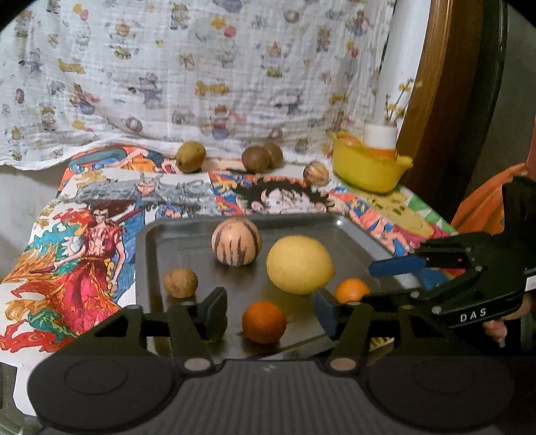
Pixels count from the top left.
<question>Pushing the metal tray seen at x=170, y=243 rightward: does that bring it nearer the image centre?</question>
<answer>Yes</answer>
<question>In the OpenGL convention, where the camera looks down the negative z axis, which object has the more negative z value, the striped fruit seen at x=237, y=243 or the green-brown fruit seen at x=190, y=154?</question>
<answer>The green-brown fruit</answer>
